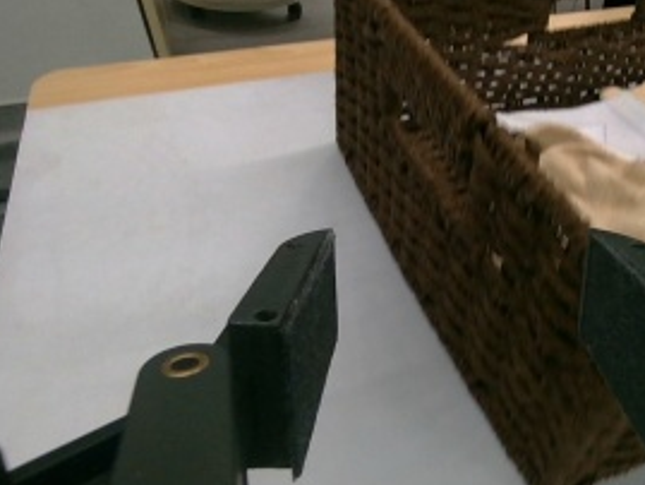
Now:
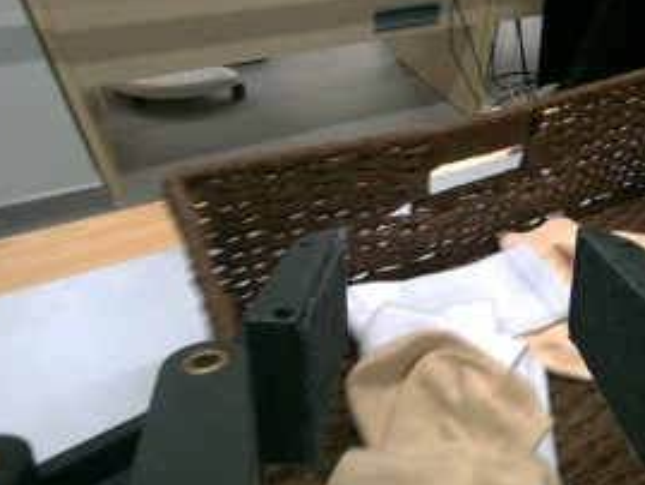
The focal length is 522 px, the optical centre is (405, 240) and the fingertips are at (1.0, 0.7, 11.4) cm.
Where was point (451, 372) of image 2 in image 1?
[576, 161]
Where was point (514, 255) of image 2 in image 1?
[616, 104]
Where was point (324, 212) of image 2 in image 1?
[454, 25]
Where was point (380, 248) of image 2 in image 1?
[495, 76]
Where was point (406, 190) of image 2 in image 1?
[528, 18]
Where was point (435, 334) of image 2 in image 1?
[560, 130]
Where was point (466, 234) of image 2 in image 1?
[570, 82]
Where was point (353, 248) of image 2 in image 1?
[471, 72]
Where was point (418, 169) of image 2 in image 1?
out of view
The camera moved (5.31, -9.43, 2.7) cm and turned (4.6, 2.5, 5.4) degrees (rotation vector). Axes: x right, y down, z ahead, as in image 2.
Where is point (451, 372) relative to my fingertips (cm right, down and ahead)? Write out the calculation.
Match in image 1: (576, 161)
Lens distortion: small
Without the rotation = (576, 161) rotated by (-4.6, -2.5, -5.4) degrees = (544, 190)
Parallax in y = 190 − 372 = -182 px
Pixels from centre = 190 − 240 = -50 px
Depth = (focal length × move down − pixels from centre × move ahead) / parallax = (522 × (-9.43) − (-50) × 2.7) / (-182) = (-4922.46 − (-135)) / (-182) = -4787.46 / (-182) = 26.3 cm
Right of the camera = (x − centre x) × depth / focal length = (451 − 405) × 26.3 / 522 = 2.3 cm
Down from the camera = (y − centre y) × depth / focal length = (372 − 240) × 26.3 / 522 = 6.7 cm
From the fingertips = (right, down, depth) − fingertips = (2.3, 6.7, 26.3) − (1.0, 0.7, 11.4) = (1.3, 6.0, 14.9) cm
Between the fingers? no
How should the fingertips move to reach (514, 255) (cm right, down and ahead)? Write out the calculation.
Match in image 1: (616, 104)
Lens distortion: small
Without the rotation = (616, 104) rotated by (-4.6, -2.5, -5.4) degrees = (575, 132)
Parallax in y = 132 − 255 = -123 px
Pixels from centre = 132 − 240 = -108 px
Depth = (focal length × move down − pixels from centre × move ahead) / parallax = (522 × (-9.43) − (-108) × 2.7) / (-123) = (-4922.46 − (-291.6)) / (-123) = -4630.86 / (-123) = 37.6 cm
Right of the camera = (x − centre x) × depth / focal length = (514 − 405) × 37.6 / 522 = 7.9 cm
Down from the camera = (y − centre y) × depth / focal length = (255 − 240) × 37.6 / 522 = 1.1 cm
From the fingertips = (right, down, depth) − fingertips = (7.9, 1.1, 37.6) − (1.0, 0.7, 11.4) = (6.9, 0.4, 26.2) cm
Between the fingers? no
